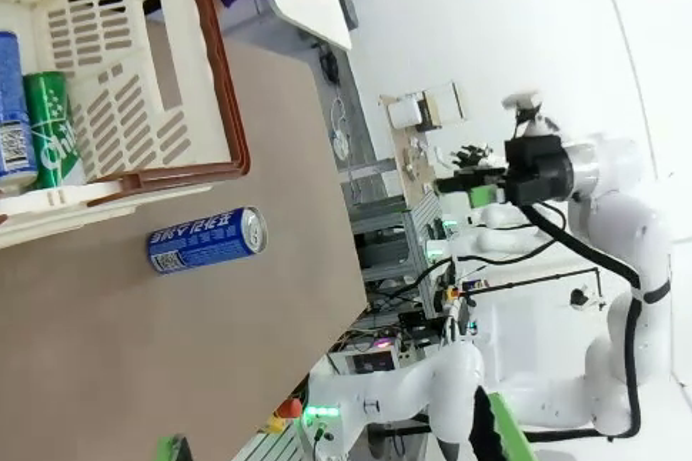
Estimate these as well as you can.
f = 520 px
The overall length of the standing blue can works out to 0.14 meters.
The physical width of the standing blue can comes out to 0.05 meters.
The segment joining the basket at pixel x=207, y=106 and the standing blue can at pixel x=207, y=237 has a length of 0.18 meters.
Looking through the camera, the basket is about 0.38 meters away.
